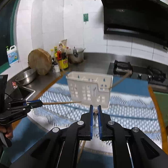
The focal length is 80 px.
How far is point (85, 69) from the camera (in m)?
0.828
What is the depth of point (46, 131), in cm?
25.5
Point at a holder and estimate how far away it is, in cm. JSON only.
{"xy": [89, 90], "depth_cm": 31.6}
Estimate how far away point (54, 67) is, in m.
0.765
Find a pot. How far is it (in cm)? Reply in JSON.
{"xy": [76, 54], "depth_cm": 78.6}
